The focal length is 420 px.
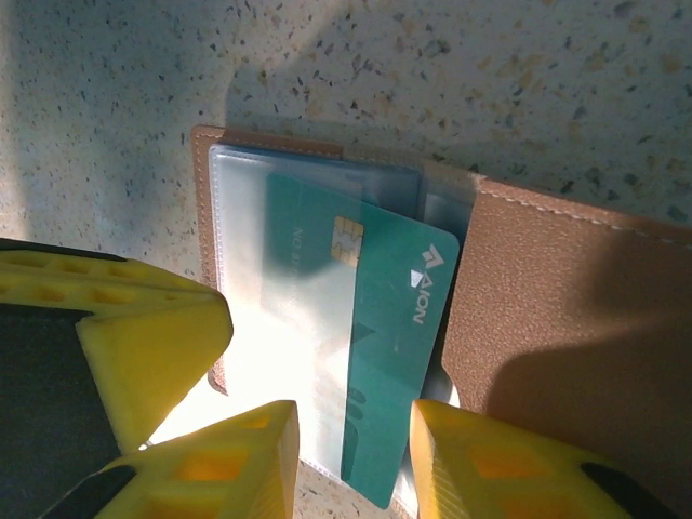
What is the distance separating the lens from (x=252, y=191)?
0.12 metres

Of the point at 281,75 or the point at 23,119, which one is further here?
the point at 23,119

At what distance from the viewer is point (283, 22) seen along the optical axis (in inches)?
4.39

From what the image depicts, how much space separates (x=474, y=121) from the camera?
9.0cm

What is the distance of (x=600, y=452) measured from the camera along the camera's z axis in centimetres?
7.4

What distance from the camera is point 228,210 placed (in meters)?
0.13

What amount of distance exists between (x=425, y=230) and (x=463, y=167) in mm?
19

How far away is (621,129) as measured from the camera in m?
0.07

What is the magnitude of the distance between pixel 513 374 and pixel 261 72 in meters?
0.10

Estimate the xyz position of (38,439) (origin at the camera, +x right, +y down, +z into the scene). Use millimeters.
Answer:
(-64, 36, 87)

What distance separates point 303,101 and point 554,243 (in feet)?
0.25

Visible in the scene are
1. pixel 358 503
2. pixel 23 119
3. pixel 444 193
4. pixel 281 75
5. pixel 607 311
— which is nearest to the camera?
pixel 607 311

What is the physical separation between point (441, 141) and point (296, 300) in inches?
2.25

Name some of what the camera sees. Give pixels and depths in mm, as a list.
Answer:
- teal card [378,324]: 102 mm

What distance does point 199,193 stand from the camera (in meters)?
0.15

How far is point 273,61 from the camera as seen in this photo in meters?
0.12

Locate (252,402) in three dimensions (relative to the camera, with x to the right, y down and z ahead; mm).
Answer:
(-34, 50, 151)

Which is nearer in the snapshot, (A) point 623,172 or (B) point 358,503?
(A) point 623,172
